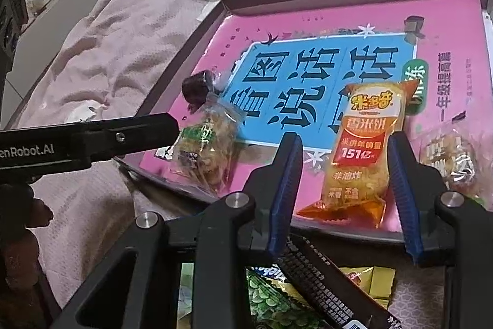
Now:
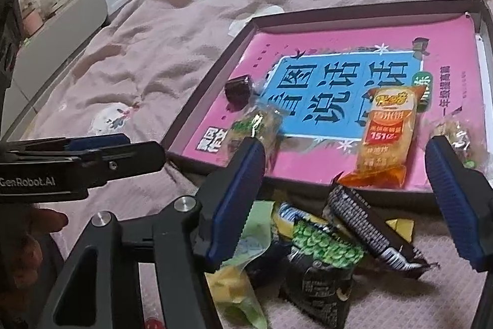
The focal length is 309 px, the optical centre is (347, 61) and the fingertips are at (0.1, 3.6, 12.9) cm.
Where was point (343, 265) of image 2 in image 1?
out of view
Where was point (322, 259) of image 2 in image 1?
[268, 324]
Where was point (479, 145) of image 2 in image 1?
[488, 165]
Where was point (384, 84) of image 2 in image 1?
[366, 76]
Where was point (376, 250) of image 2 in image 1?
[336, 321]
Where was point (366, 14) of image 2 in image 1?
out of view
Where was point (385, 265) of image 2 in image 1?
out of view
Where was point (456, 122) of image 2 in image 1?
[457, 139]
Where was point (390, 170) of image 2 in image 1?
[364, 204]
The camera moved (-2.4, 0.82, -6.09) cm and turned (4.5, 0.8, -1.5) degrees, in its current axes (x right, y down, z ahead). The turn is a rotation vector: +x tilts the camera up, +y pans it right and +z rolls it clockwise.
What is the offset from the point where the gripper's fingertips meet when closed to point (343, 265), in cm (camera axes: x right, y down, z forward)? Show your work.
In image 1: out of view, so can't triangulate
Depth by eye ≈ 13.7 cm
Right of the camera ≈ -0.2 cm
Down from the camera ≈ 10.7 cm
Offset = (right, down, depth) − fingertips = (-0.2, 10.7, 13.7) − (0.1, 3.6, 12.9) = (-0.3, 7.1, 0.8) cm
Would the fingertips close on that exact spot? no
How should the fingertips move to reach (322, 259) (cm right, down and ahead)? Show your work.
In image 1: (268, 324)
Lens distortion: too large to triangulate
Depth by eye ≈ 14.3 cm
Right of the camera ≈ -1.3 cm
Down from the camera ≈ 10.8 cm
Offset = (right, down, depth) − fingertips = (-1.3, 10.8, 14.3) − (0.1, 3.6, 12.9) = (-1.4, 7.2, 1.4) cm
Would the fingertips close on that exact spot? no
